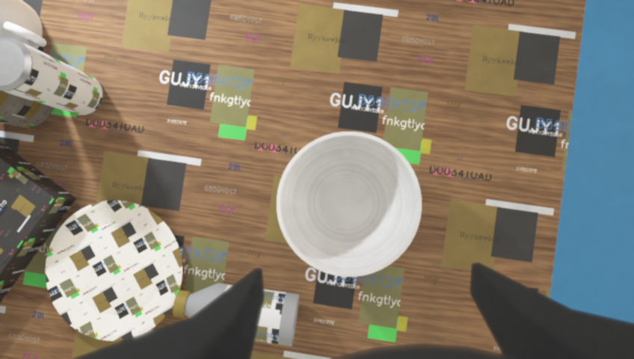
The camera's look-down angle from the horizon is 87 degrees.
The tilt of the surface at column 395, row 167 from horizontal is 71 degrees.
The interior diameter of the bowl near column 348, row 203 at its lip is 14.6 centimetres.
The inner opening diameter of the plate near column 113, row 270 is 16.5 centimetres.
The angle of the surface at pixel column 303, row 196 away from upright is 41 degrees.
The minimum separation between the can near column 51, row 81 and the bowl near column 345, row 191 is 26.2 centimetres.
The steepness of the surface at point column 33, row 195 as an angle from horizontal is 0 degrees.
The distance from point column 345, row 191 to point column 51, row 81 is 34.6 centimetres.
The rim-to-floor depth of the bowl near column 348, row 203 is 7.6 centimetres.
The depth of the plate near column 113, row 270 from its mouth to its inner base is 1.0 centimetres.
